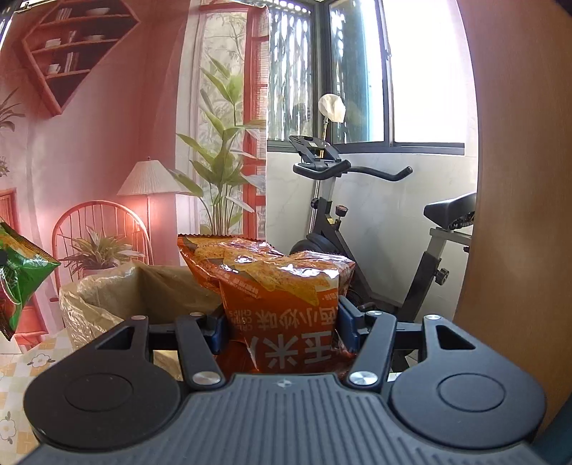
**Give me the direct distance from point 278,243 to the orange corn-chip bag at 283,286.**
~144.0 centimetres

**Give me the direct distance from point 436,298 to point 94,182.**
~140.6 centimetres

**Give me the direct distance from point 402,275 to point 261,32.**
~128.0 centimetres

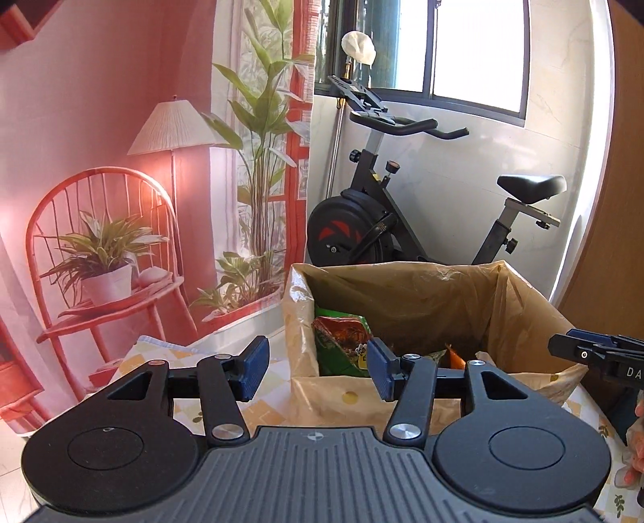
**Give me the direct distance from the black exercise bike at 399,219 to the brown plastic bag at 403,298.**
~80.0 centimetres

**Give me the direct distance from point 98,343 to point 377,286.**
~71.7 centimetres

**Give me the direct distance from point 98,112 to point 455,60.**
~140.8 centimetres

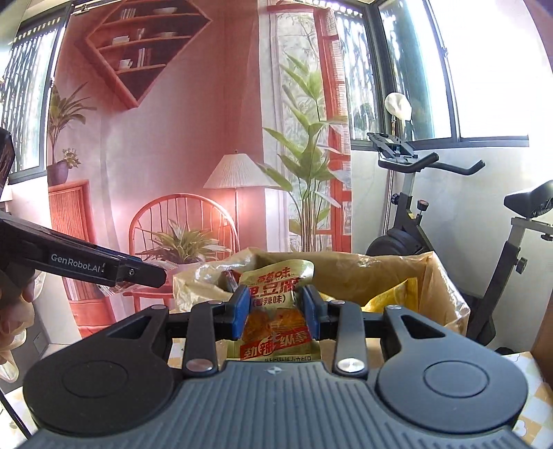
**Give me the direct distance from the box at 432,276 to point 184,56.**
~97.1 centimetres

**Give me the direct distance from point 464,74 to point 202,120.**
~134.5 centimetres

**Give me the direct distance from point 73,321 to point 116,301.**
~25.1 centimetres

